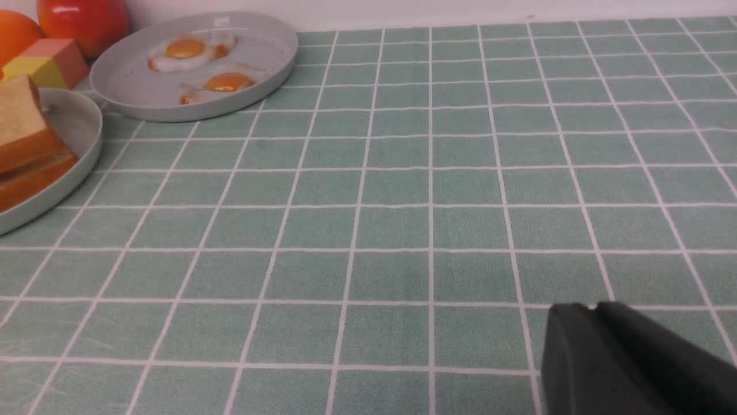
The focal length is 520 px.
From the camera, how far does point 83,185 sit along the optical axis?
0.384m

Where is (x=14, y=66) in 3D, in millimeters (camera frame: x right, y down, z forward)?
(-319, -131, 456)

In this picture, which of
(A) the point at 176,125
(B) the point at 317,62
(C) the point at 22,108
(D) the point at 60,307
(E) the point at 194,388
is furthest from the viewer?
(B) the point at 317,62

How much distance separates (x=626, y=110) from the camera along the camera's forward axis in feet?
1.341

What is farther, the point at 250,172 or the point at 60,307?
the point at 250,172

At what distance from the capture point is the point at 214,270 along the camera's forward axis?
31.4cm

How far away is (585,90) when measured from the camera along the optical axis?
1.425ft

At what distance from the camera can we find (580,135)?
1.273 ft

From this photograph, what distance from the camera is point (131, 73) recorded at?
1.640ft

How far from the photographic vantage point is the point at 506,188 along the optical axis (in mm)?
350

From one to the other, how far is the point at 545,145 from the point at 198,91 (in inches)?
11.20

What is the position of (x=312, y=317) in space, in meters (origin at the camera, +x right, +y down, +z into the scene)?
(-0.037, 0.055, 0.284)

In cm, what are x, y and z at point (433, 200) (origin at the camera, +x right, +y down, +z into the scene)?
(3.6, -1.1, 34.7)

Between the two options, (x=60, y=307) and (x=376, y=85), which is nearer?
(x=60, y=307)

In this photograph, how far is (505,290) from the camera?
288mm

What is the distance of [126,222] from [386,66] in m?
0.266

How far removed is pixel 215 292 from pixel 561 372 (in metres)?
0.247

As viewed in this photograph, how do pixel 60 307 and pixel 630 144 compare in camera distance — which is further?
pixel 630 144

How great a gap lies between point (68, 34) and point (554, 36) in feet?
1.526

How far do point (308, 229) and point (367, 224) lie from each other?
3.8cm

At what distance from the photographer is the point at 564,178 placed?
0.355 meters

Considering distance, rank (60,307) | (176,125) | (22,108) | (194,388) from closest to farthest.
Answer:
(194,388), (60,307), (22,108), (176,125)
